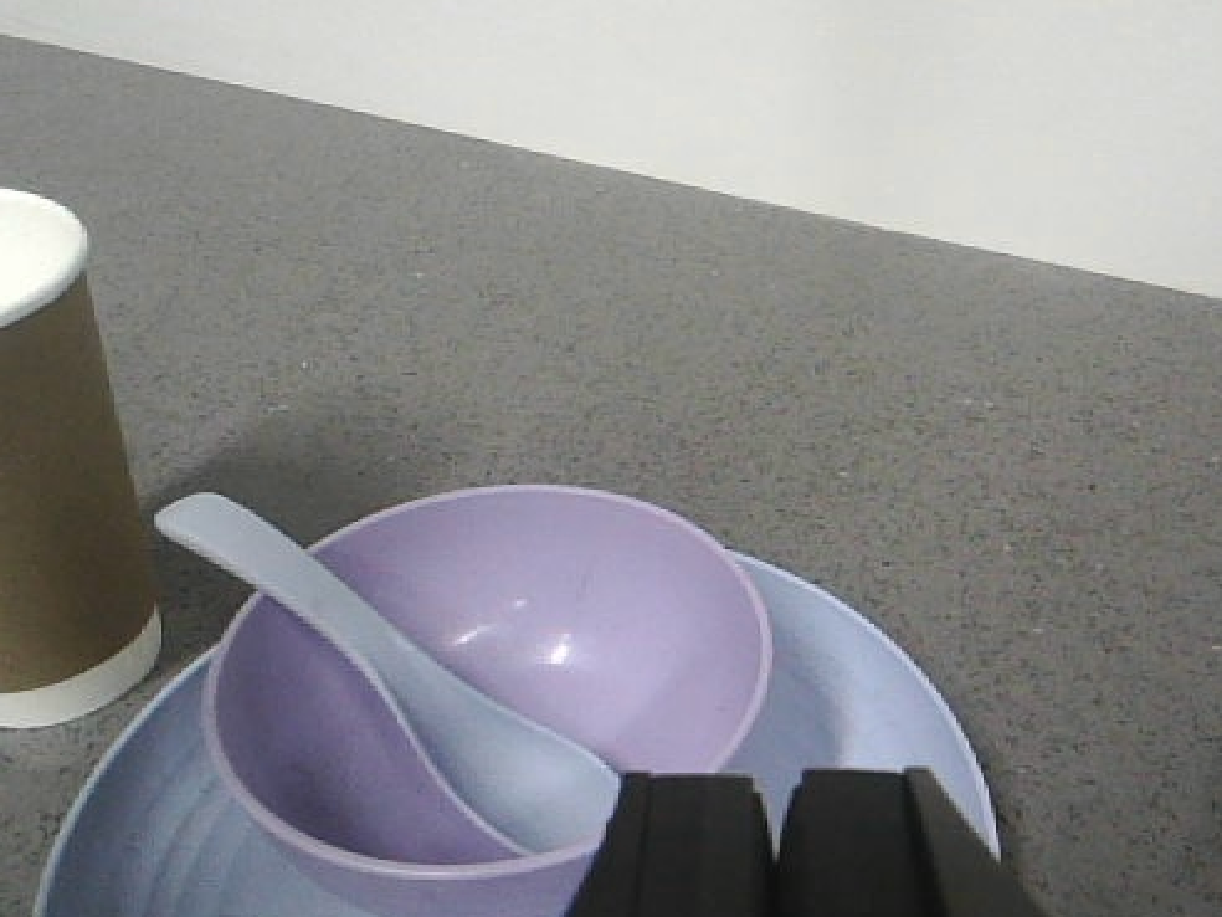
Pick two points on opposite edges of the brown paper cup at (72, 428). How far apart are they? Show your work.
Actual size ≈ 14.4 cm
Edge pixels: (72, 212), (72, 719)
Size in the image = 719 - 212 = 507 px
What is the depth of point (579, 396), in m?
0.508
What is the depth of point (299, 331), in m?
0.537
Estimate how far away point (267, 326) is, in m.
0.539
